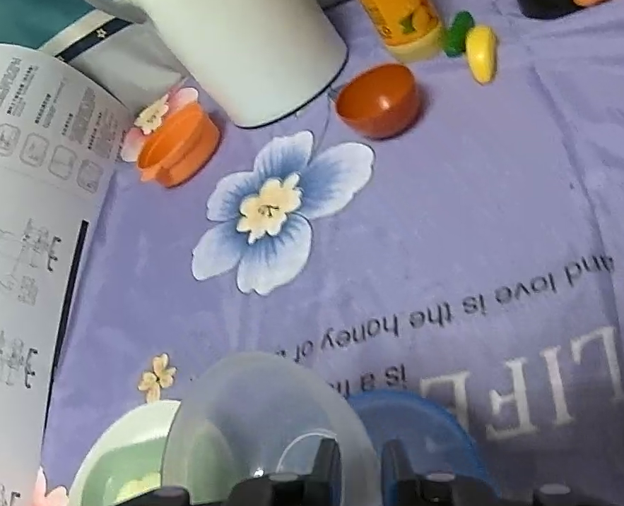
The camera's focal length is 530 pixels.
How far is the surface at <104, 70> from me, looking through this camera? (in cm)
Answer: 68.2 cm
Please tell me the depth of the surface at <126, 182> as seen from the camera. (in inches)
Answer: 23.7 in
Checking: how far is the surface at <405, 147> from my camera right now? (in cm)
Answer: 37.9 cm
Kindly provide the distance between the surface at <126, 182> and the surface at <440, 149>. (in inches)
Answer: 15.6 in
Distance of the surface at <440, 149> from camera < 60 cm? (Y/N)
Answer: Y
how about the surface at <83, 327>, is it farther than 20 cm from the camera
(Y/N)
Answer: Y
